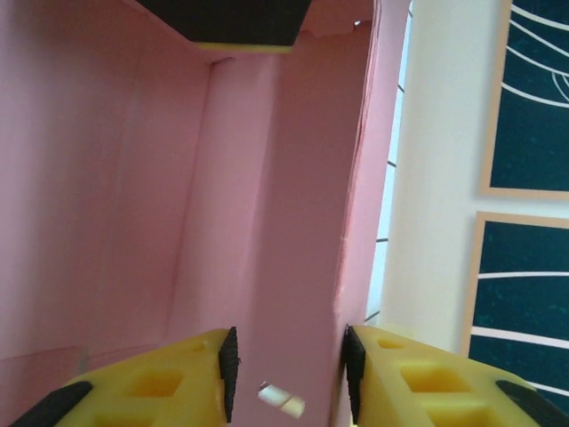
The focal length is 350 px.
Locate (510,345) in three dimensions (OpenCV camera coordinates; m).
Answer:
(0.282, 0.160, 0.433)

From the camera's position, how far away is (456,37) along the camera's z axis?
47.1 centimetres

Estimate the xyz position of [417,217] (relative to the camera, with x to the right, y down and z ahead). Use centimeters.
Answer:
(18.8, 0.0, 49.4)

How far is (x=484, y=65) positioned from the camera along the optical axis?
453 millimetres

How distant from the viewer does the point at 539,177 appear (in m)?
0.421

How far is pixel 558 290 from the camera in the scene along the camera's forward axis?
408 mm

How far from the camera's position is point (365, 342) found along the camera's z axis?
0.080 meters

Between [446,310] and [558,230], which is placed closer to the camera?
[558,230]

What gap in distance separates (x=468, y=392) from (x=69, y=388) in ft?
0.232

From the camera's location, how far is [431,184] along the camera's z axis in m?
0.484

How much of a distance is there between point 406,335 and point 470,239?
0.529 ft

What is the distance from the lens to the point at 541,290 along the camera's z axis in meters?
0.417

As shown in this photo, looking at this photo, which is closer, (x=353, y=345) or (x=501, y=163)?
(x=353, y=345)

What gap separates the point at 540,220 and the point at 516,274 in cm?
7.1

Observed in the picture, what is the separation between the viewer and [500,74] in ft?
1.456

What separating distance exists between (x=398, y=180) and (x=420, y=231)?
78 millimetres

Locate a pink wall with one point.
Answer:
[356, 222]
